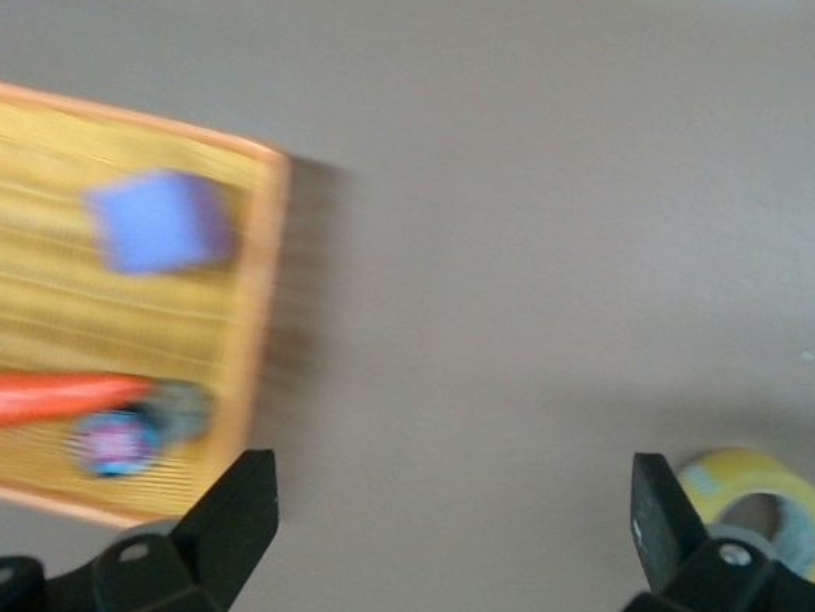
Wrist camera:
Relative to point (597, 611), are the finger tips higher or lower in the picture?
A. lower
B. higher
B
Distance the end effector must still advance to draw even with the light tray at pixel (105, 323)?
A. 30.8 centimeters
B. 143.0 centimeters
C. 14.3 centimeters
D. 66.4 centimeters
A
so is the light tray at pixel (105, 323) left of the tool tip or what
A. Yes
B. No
A
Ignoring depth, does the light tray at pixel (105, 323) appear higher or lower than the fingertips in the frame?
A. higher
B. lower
A
